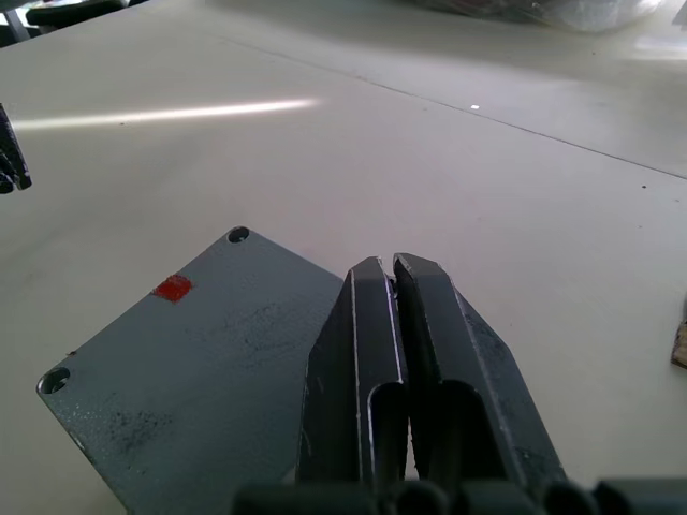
nearest to cam (the surface at x=280, y=287|the surface at x=507, y=152) ... surface at x=280, y=287
nearest to cam (the surface at x=605, y=57|the surface at x=546, y=163) ... surface at x=546, y=163
nearest to cam (the surface at x=403, y=264|the surface at x=599, y=118) ... surface at x=403, y=264
